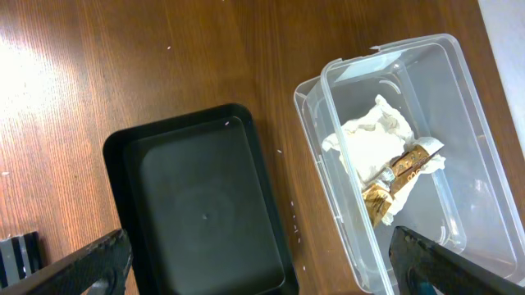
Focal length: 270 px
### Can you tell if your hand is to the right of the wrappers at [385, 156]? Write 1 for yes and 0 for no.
0

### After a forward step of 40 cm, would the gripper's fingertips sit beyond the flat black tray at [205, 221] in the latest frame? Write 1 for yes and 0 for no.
1

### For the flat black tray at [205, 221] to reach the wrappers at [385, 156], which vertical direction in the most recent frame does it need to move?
up

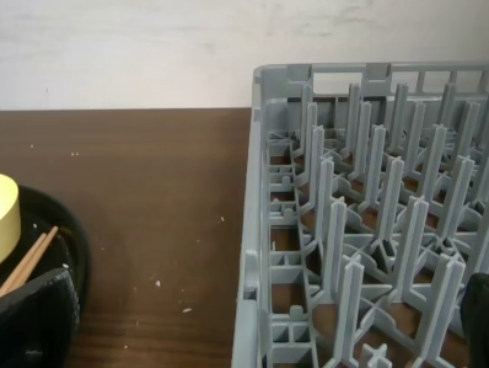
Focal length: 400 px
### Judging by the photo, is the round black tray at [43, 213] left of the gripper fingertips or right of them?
left

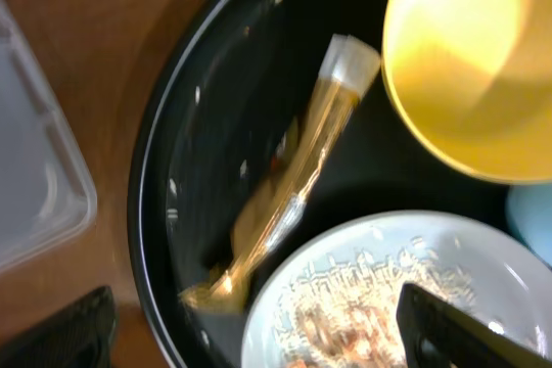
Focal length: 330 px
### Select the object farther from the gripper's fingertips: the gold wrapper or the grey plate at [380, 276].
the grey plate

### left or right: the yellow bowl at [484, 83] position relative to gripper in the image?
right

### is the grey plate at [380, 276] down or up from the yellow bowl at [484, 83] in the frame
down

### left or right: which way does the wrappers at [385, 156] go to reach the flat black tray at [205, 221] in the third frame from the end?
left

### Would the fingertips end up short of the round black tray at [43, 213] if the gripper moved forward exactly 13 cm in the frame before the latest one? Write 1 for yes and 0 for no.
1

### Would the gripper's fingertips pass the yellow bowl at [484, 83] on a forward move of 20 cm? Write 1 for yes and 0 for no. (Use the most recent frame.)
1

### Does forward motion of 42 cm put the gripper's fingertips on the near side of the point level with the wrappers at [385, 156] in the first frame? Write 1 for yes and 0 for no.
0

